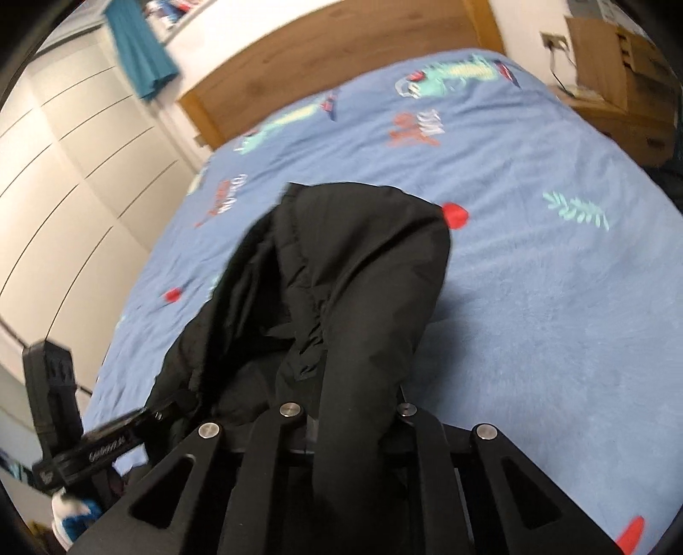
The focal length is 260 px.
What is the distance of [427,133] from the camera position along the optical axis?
0.454m

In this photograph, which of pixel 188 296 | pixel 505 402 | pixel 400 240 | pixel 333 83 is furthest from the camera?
pixel 333 83

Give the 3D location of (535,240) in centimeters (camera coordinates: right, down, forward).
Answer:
(20.3, -5.4, 22.7)

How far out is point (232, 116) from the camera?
1045 millimetres

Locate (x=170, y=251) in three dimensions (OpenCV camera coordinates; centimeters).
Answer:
(-53.0, -11.9, 65.6)

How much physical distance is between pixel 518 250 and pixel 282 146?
0.657 m

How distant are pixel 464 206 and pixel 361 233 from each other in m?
0.231

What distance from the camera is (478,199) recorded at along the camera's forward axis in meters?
0.296

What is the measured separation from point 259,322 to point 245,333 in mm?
15

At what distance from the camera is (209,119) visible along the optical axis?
1.052m

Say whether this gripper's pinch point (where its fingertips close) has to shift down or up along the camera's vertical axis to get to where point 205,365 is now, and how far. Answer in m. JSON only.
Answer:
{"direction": "down", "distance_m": 0.024}

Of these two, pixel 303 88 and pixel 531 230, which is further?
pixel 303 88

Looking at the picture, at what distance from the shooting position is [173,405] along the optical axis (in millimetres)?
151

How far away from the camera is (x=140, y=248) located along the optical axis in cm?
99.6

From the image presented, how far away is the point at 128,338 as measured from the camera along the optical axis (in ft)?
1.559

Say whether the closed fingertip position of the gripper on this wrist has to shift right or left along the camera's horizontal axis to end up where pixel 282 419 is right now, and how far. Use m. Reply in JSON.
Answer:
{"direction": "left", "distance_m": 0.022}

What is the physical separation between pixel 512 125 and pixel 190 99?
146.9 centimetres

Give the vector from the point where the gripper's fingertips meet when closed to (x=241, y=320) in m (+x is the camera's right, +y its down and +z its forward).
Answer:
(-0.087, -0.012, 0.072)

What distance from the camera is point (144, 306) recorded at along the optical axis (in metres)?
0.524

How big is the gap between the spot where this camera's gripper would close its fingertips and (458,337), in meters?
0.121

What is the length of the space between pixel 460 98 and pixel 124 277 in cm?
145.3

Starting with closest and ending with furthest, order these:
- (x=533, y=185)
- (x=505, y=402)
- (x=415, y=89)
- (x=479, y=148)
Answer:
(x=505, y=402) < (x=533, y=185) < (x=479, y=148) < (x=415, y=89)

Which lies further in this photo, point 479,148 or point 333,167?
point 333,167

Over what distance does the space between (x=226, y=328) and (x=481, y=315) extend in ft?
0.714

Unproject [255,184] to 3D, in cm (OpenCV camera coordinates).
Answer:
(-24.2, -28.1, 62.5)

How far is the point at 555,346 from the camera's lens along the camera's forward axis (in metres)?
0.162

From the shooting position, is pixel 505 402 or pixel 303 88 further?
pixel 303 88
